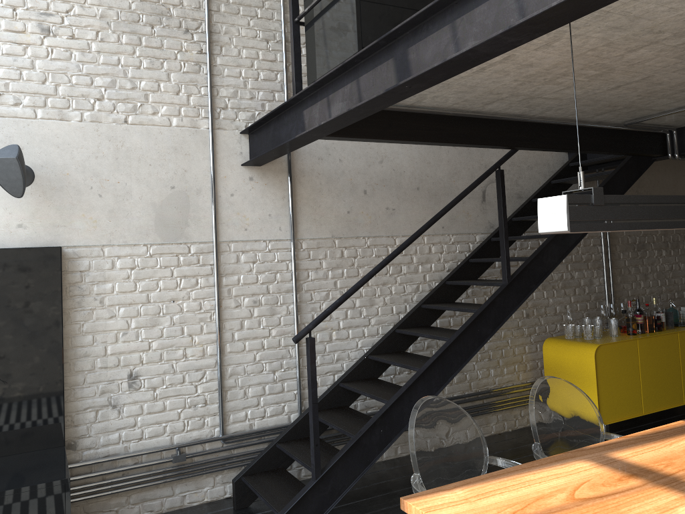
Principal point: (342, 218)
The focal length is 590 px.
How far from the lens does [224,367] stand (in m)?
4.04

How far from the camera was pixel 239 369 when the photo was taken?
4.08m

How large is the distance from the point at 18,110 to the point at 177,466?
244cm

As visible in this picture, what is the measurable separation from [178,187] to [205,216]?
263mm

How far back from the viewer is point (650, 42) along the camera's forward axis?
2.67 meters

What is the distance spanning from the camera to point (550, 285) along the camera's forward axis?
548 centimetres

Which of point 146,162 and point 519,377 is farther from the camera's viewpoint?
point 519,377

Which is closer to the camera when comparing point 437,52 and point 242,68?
point 437,52

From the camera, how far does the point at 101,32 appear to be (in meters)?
3.84

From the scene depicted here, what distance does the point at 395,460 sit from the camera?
4556mm

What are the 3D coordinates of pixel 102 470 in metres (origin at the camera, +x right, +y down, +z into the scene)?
(-1.47, 1.54, 3.62)

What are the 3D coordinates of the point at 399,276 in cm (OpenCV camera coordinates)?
(46, 46, 474)

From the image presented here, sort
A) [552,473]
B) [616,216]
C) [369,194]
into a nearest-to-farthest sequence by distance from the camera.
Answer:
[616,216], [552,473], [369,194]

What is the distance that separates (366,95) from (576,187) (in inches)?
146

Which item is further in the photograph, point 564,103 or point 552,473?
point 564,103

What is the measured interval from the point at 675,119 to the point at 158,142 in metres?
3.74

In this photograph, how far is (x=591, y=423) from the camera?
2820mm

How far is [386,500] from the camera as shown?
3809 millimetres

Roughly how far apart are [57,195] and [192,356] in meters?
1.34

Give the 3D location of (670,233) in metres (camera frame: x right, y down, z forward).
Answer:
(3.52, 0.16, 6.36)

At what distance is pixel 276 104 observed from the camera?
4363 mm

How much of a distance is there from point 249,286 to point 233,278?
5.3 inches

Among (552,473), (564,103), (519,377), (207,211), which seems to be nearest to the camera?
(552,473)
